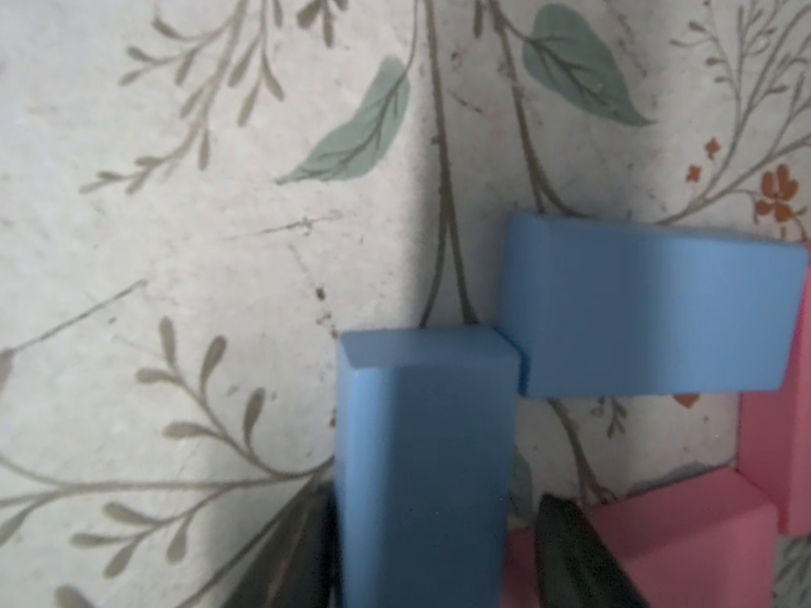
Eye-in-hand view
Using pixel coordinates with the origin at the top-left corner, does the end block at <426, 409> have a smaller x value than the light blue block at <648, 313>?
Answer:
Yes.
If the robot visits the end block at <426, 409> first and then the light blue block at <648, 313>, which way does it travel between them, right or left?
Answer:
Right.
